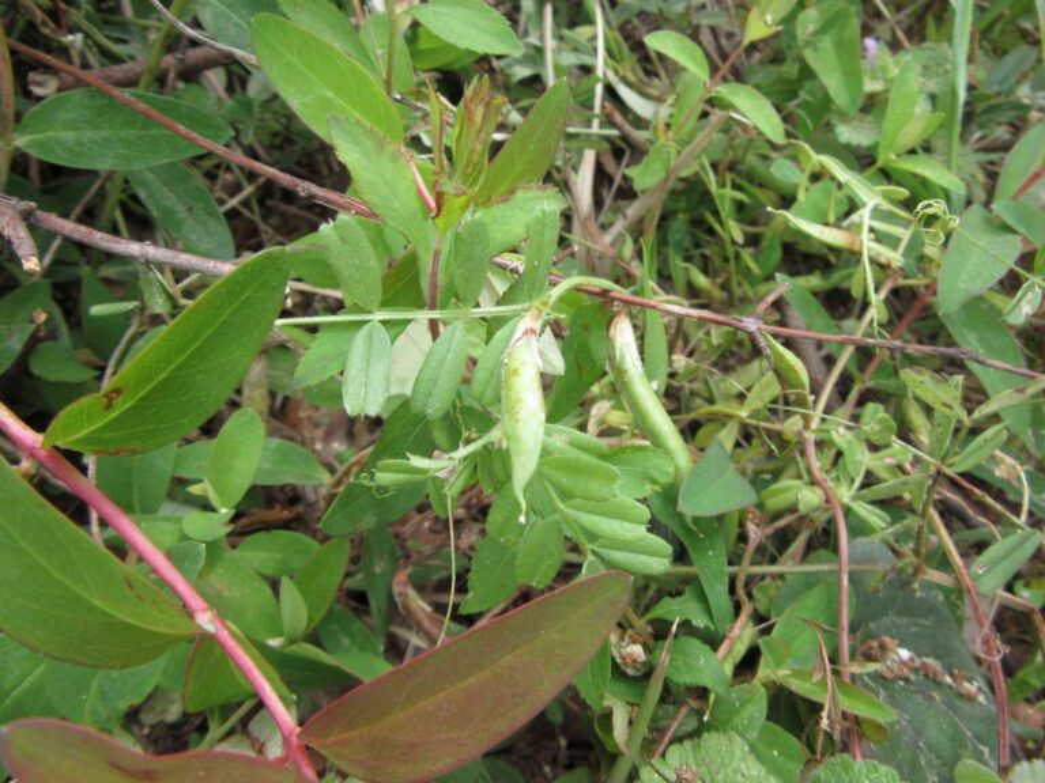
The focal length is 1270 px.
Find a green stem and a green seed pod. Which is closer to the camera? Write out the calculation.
Green stem: pixel (402, 316), depth: about 20.0 cm
Green seed pod: pixel (523, 403), depth: about 17.3 cm
Comparison: 17.3 < 20.0
Answer: green seed pod
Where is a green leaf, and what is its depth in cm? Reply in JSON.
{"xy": [467, 687], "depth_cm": 17.5}
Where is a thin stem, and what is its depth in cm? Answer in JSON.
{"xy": [203, 142], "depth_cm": 24.1}
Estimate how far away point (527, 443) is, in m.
0.169
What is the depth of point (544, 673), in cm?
17.4
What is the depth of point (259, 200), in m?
0.313
